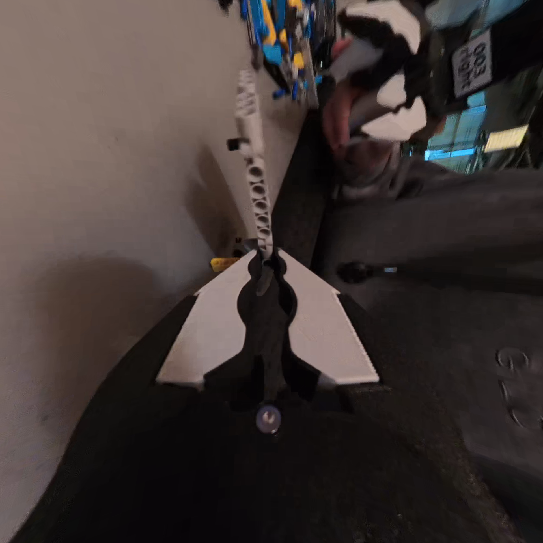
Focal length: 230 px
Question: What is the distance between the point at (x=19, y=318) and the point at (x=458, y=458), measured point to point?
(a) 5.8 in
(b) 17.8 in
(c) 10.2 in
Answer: a

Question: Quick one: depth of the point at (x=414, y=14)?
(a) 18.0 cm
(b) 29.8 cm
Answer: a

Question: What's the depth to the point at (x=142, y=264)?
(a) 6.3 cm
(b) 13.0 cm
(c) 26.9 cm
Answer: b

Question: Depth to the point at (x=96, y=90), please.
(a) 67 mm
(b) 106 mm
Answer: b

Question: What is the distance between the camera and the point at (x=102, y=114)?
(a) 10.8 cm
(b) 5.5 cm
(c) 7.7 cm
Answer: a

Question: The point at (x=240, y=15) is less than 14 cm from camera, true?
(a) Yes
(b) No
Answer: b

